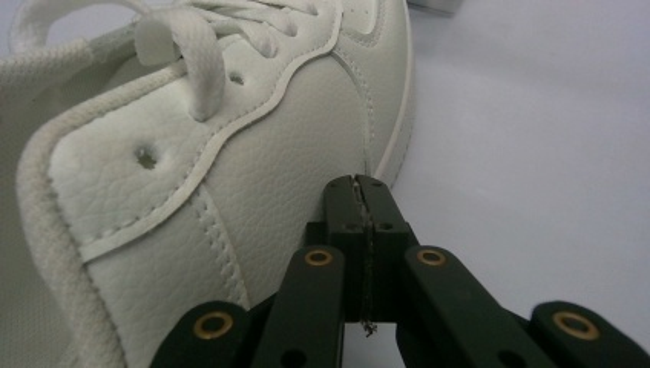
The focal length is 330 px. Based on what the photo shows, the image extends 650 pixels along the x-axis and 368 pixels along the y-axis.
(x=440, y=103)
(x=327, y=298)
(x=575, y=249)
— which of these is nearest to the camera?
(x=327, y=298)

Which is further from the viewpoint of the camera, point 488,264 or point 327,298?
point 488,264

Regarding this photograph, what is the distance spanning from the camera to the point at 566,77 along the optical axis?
0.562 ft

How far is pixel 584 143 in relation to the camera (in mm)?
156

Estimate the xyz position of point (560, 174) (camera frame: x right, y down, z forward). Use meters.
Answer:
(0.109, -0.005, 0.152)

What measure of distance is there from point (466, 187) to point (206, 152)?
0.407 feet

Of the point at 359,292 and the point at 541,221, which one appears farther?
the point at 541,221

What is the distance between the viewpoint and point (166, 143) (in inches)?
2.80

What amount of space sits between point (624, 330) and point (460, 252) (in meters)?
0.06

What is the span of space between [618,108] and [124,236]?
212 mm

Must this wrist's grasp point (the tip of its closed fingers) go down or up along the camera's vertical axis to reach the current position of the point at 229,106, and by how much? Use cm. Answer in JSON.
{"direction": "up", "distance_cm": 2.7}

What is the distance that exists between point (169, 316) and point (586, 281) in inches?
6.05

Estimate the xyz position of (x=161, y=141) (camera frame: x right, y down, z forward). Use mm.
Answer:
(-34, -9, 71)

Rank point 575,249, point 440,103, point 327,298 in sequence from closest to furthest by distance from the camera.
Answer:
point 327,298, point 575,249, point 440,103

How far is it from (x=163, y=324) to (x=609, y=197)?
0.18m

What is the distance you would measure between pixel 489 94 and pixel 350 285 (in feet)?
0.47

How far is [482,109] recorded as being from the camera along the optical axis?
17.0 centimetres

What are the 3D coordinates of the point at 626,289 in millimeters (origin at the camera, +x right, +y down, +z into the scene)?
(120, 41, 131)

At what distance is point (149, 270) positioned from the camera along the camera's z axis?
0.07 metres

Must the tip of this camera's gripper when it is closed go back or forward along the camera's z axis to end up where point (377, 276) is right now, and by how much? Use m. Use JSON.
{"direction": "back", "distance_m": 0.033}

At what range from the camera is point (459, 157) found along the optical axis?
0.531 ft

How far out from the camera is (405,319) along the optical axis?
7.6cm

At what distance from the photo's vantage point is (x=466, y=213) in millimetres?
151

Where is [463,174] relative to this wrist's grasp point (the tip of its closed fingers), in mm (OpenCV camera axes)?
(58, -13, 46)

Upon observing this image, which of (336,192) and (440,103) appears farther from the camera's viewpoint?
(440,103)

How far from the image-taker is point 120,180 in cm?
6.5

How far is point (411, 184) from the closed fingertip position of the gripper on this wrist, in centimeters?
5.9
